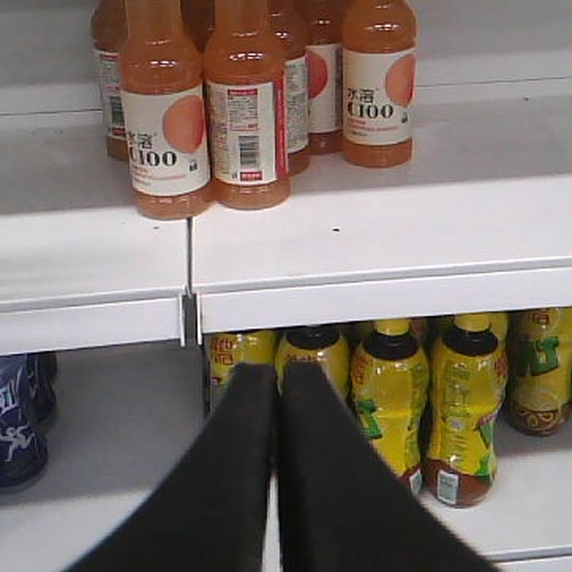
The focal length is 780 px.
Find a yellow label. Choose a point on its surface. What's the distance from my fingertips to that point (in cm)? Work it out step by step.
Where the fingertips would meet: pixel (278, 420), depth ≈ 12.0 cm
Yellow label: pixel (466, 383), depth ≈ 66.4 cm
Forward = object depth - fingertip depth = 66.4 - 12.0 = 54.4 cm
Right of the fingertips ≈ 16.0 cm
Down from the fingertips ≈ 10.4 cm
Distance = √(forward² + right² + down²) = √(54.4² + 16.0² + 10.4²) = 57.6 cm
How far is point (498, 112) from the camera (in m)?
0.812
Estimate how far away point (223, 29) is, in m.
0.579
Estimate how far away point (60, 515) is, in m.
0.740
